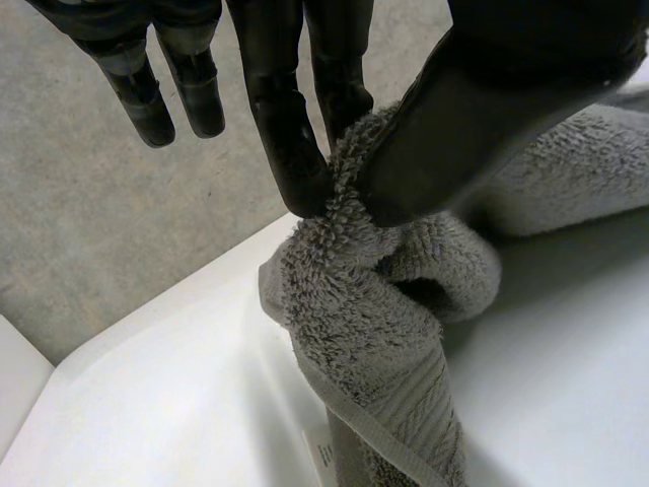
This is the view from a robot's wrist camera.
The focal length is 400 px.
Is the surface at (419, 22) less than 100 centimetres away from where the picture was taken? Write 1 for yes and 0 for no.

1

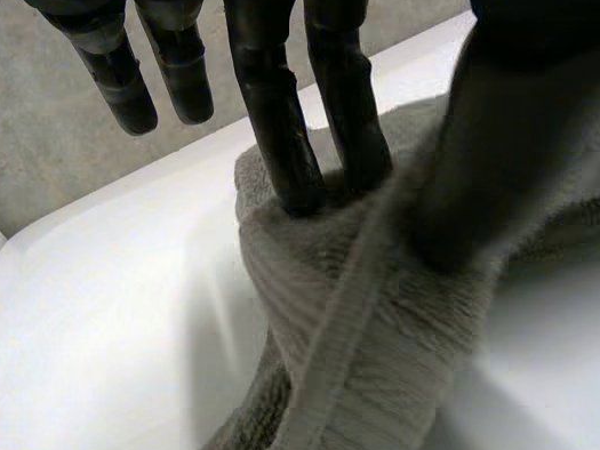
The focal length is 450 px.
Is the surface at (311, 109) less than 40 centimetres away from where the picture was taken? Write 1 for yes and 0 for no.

0

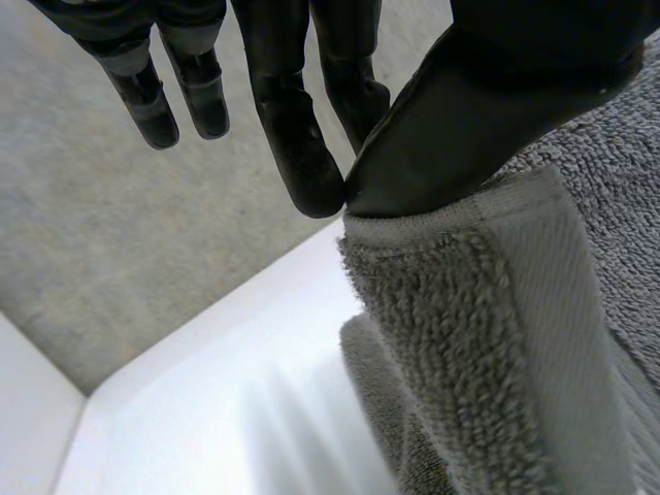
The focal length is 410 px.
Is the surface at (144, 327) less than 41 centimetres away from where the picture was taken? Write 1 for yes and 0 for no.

0

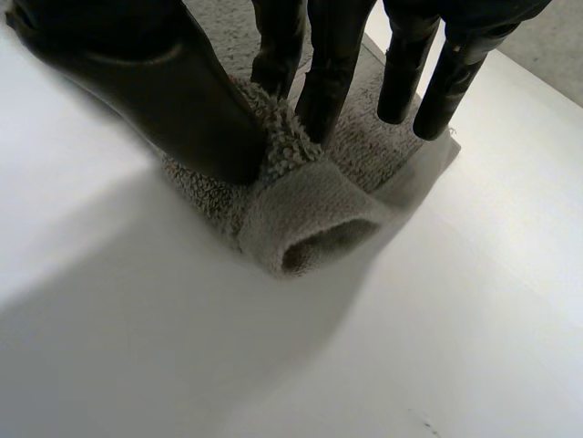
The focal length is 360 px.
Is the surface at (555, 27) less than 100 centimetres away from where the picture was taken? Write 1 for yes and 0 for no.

1

